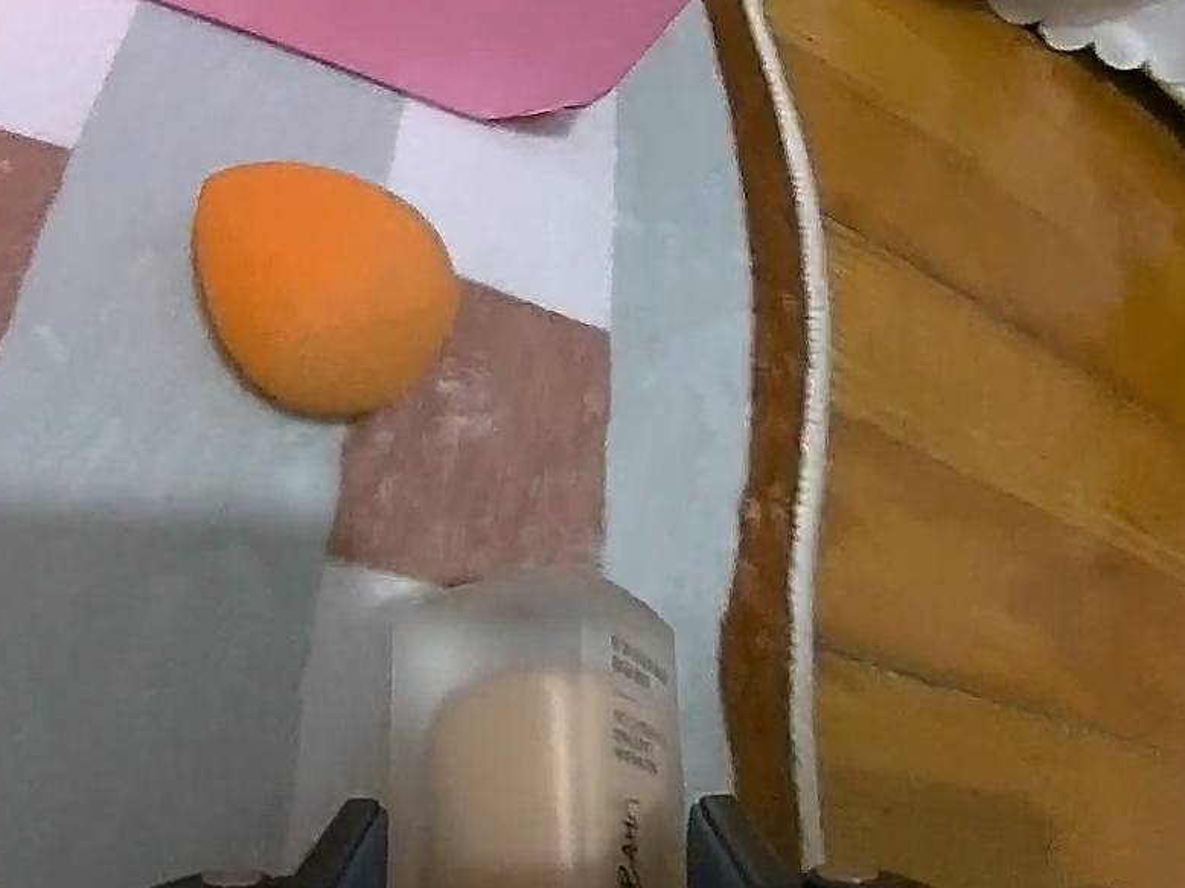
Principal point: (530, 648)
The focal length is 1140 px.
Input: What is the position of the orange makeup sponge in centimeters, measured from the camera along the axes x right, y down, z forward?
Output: (-3.1, -4.4, 17.5)
